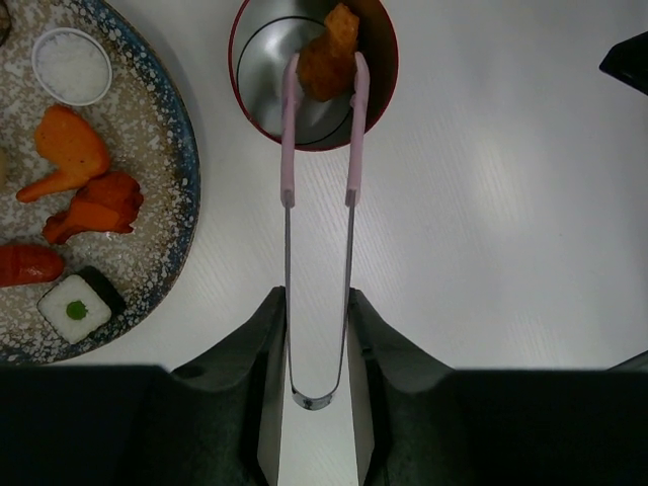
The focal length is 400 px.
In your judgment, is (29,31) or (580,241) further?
(580,241)

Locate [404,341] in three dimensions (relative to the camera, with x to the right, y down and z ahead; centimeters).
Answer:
(1.9, 2.3, 9.6)

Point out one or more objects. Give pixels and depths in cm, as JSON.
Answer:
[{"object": "speckled plate", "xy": [152, 204], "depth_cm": 28.2}, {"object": "red lunch box", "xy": [260, 91], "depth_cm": 28.0}]

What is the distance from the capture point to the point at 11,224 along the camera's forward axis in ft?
0.891

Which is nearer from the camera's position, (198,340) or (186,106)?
(186,106)

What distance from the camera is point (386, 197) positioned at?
0.318 meters

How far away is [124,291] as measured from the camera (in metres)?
0.295

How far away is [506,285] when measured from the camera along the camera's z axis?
14.16 inches

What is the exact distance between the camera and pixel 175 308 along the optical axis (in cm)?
31.5

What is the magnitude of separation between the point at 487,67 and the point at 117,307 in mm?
330

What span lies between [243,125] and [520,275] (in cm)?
27.5

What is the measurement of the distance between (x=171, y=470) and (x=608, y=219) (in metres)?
0.422

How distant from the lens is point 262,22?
26.8 centimetres

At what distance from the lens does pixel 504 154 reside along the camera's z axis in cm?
32.3

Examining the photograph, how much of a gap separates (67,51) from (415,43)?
8.94 inches

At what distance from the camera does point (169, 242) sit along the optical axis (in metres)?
0.287

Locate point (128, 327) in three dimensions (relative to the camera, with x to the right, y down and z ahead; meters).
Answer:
(-0.148, 0.060, 0.293)

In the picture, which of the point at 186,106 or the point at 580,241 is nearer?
the point at 186,106
